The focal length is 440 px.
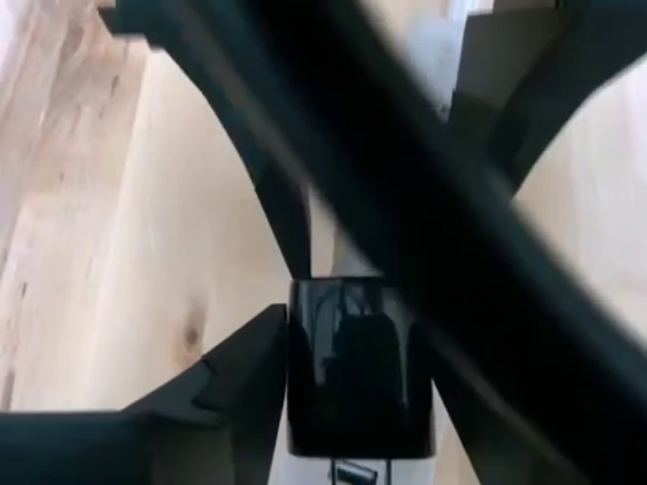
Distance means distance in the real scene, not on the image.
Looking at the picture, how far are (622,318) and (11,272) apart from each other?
231 millimetres

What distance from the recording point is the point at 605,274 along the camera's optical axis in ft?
0.515

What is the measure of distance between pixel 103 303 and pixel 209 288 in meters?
0.042

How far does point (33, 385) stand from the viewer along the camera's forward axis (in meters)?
0.157

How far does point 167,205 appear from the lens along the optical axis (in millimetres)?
176

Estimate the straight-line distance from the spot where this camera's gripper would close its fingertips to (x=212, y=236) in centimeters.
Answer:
8.3

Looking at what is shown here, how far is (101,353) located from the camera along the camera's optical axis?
15.9 cm

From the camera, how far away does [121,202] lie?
178 mm

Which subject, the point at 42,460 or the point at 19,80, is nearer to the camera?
the point at 42,460

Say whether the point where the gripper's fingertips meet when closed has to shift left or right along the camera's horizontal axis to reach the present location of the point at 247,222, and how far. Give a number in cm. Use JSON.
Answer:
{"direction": "left", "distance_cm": 3.8}

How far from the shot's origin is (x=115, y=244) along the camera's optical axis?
172 mm

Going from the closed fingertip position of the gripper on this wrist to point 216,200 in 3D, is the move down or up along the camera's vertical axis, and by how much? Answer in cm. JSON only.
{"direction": "up", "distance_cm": 3.6}

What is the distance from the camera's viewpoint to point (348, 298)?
8.8cm

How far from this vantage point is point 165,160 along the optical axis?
0.183m

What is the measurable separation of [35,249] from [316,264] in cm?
11.6

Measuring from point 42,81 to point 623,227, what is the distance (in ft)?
0.838

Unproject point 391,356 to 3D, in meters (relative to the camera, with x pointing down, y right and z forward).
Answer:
(0.023, 0.013, 0.087)

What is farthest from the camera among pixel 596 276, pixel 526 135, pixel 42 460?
pixel 596 276

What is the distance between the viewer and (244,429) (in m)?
0.062

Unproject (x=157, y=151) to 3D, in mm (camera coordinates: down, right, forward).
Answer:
(-39, -72, 184)

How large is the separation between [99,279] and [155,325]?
31 millimetres

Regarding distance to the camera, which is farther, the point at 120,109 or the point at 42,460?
the point at 120,109

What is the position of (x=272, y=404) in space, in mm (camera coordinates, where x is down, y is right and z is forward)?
(30, -10, 80)

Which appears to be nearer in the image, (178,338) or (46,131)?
(178,338)

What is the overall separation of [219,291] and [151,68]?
0.112 meters

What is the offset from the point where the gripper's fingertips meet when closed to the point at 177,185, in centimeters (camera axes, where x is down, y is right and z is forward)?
(-4.3, -6.8, 7.0)

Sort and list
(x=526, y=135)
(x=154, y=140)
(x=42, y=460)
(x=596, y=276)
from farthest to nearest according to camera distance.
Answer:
1. (x=154, y=140)
2. (x=596, y=276)
3. (x=526, y=135)
4. (x=42, y=460)
